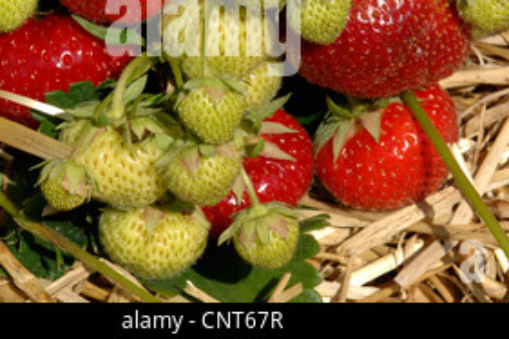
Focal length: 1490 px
The picture puts the green stalk @ [475, 198] at a depth of 32 cm.
Along the camera's viewing axis, the red strawberry @ [384, 2] is 32 cm out.
The green unripe strawberry @ [216, 35] lies at roughly 31 cm from the camera.
Pixel [225, 258] has a depth from the camera of 34 cm.
Along the camera's viewing axis, the green leaf @ [249, 278] is 34 cm out.
